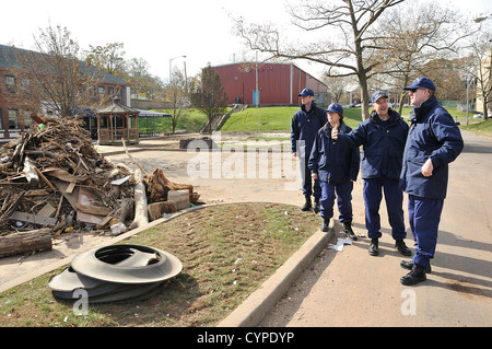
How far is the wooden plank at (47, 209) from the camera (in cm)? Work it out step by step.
Edge pixels: (49, 203), (39, 215)
True span ≈ 31.5 cm
Span in the image = sqrt((49 - 39)^2 + (215 - 203)^2) = 16 px
Focal length ≈ 360 px
Distance from the camera = focal length * true span / span in the image = 360 * 31.5 / 16 = 708.8 cm
